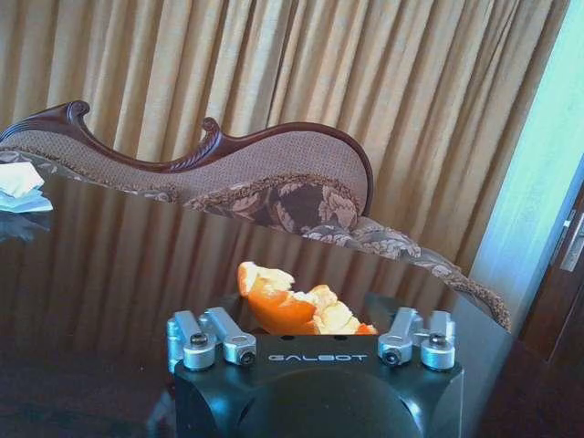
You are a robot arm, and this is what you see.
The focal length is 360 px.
Question: Need to know the nearer one: the spot at (458, 155) or the spot at (29, 262).
Answer: The spot at (29, 262)

Question: Answer this for the image: the spot at (560, 172) closer to the camera than the spot at (330, 124)?
Answer: Yes

Question: Need depth of the spot at (68, 56) from the camera. Write numbers in words.
Answer: One hundred ninety-five centimetres

Question: Tell me the distance from the viewpoint to the spot at (361, 192). Write numbers in words.
Answer: One hundred sixty-four centimetres

